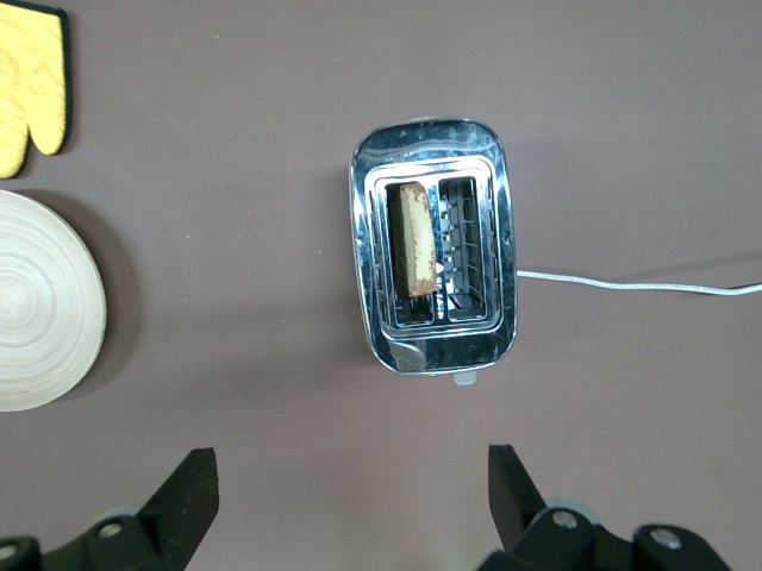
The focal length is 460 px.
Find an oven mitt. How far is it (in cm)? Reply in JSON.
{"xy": [36, 98], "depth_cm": 59.0}
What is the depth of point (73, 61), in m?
0.599
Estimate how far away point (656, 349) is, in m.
0.635
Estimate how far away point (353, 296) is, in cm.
63.5
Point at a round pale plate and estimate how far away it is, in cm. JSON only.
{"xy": [51, 288], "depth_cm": 62.3}
